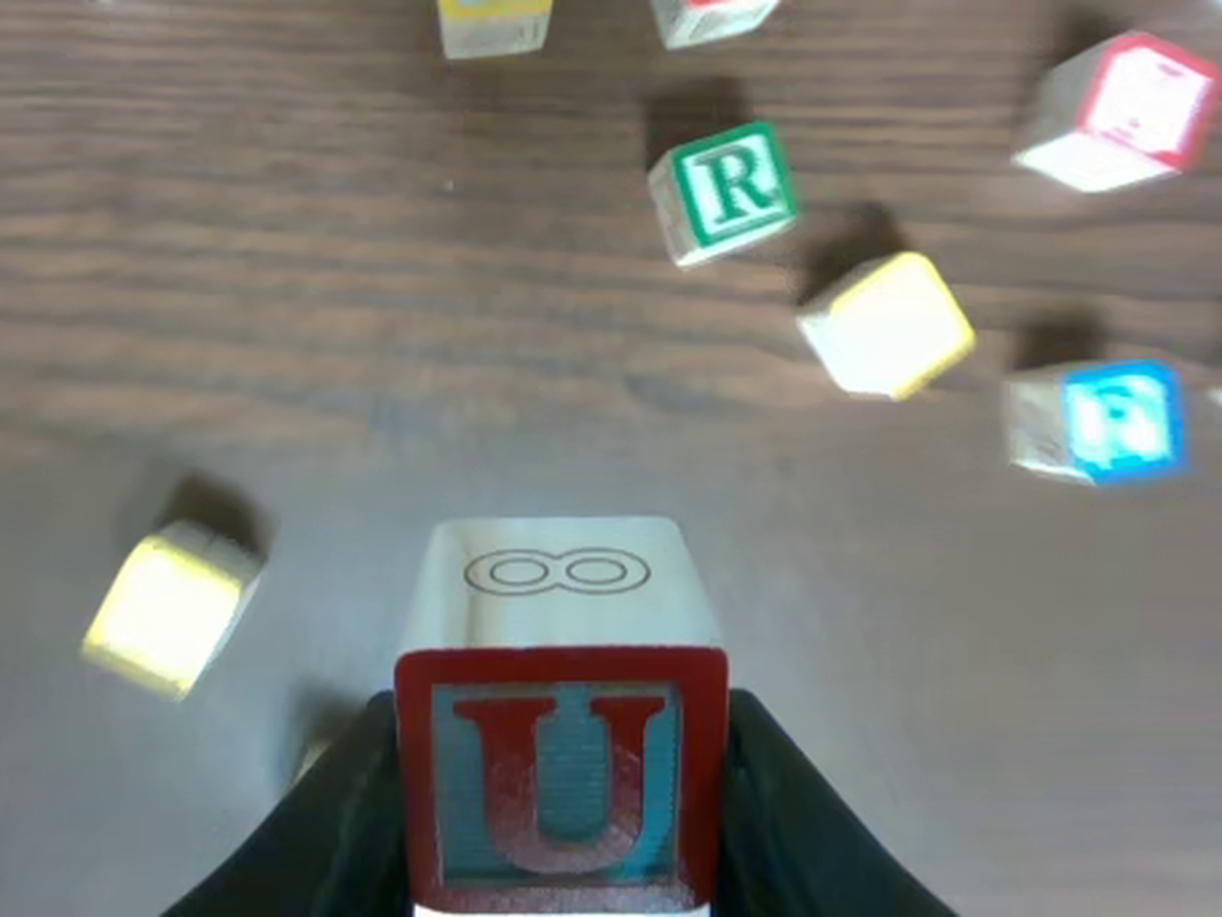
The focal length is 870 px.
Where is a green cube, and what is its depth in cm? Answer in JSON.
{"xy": [719, 178], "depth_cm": 23.3}
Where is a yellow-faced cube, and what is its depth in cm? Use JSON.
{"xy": [888, 328], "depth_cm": 24.0}
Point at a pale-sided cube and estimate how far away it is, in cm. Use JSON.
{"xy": [1118, 121], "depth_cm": 24.0}
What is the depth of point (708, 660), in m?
0.077
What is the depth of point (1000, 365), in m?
0.275
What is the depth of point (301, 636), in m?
0.264
